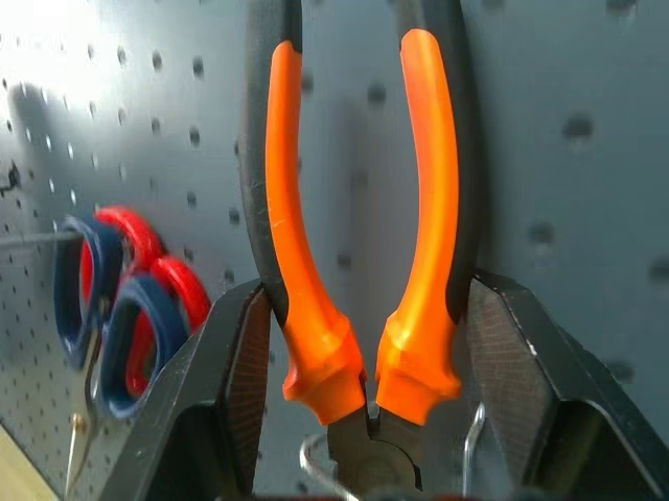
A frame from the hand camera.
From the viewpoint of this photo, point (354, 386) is 93 mm away.
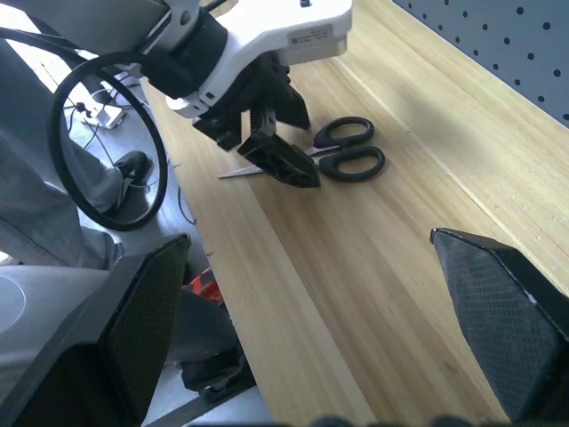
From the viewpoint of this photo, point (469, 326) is 85 mm away.
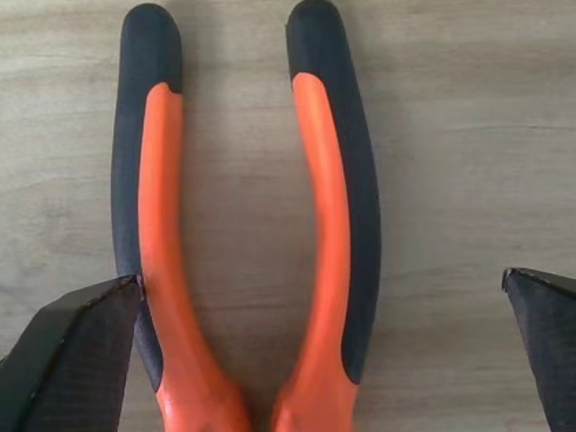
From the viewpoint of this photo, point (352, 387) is 115 mm away.
